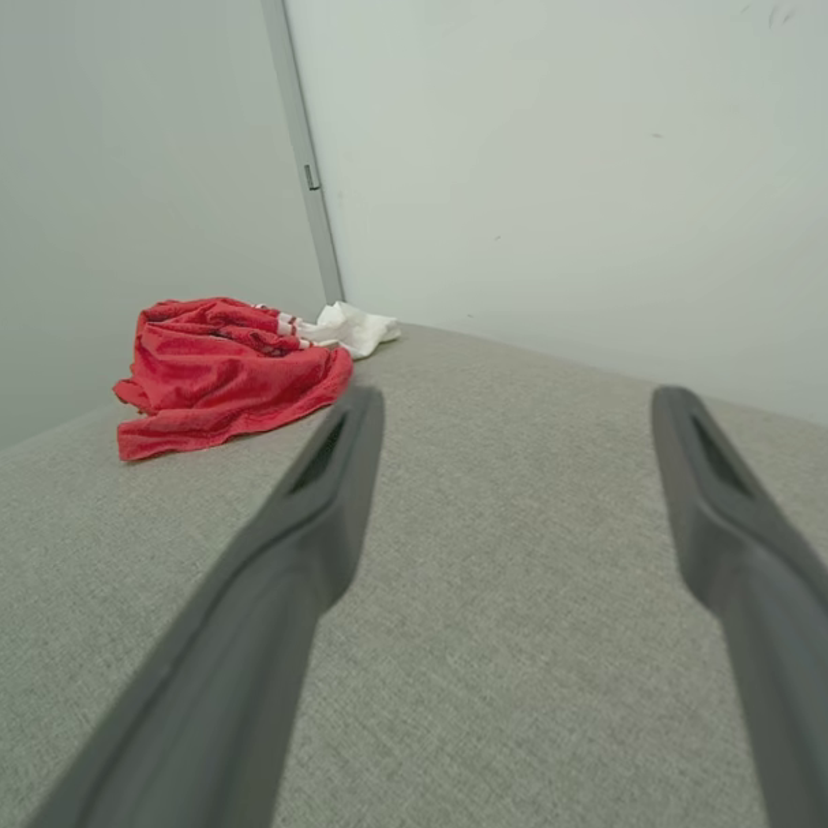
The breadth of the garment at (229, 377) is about 6.2 inches.
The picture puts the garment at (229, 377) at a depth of 17.8 inches.
